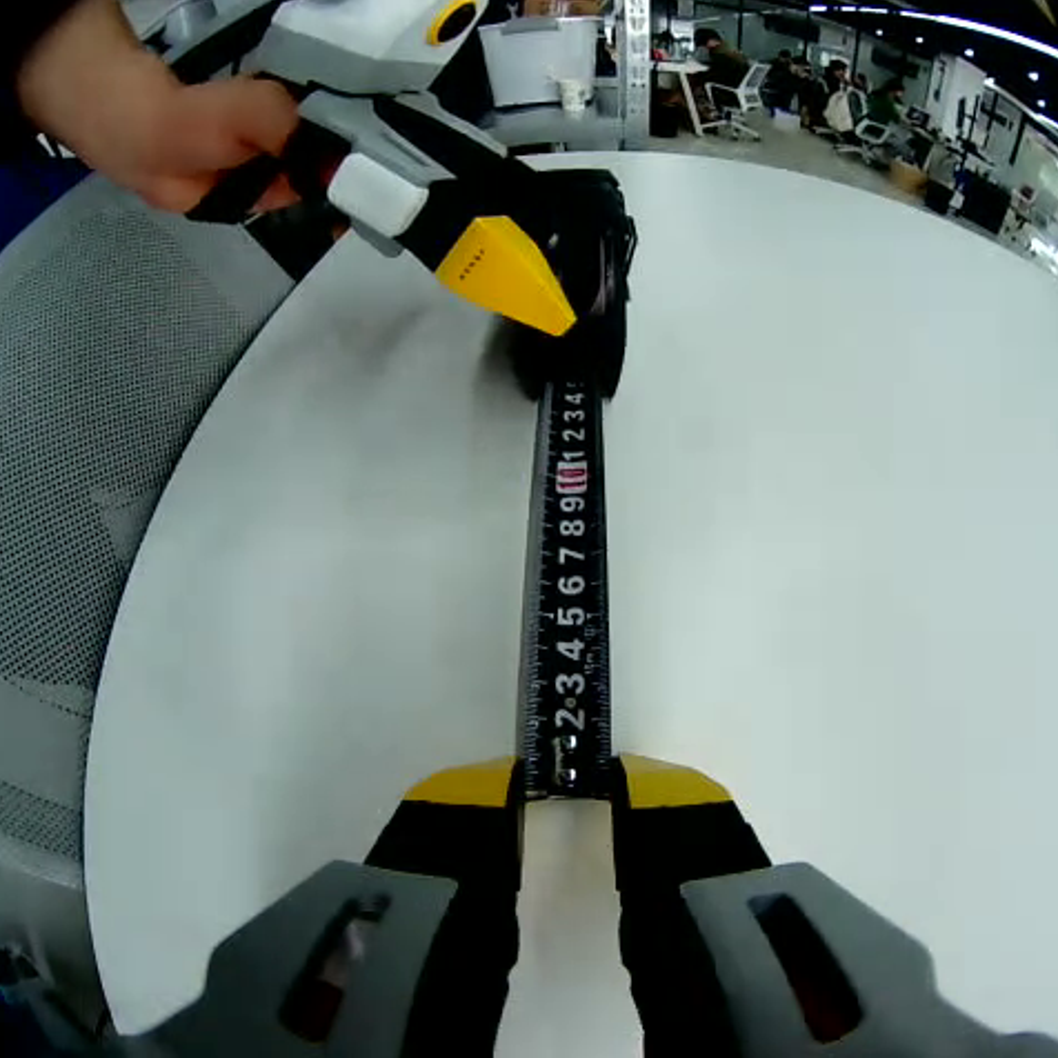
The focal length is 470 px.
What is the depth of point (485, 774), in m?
0.09
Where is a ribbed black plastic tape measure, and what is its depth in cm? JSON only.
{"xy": [565, 685], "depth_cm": 12.0}
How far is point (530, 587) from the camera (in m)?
0.14
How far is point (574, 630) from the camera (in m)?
0.13
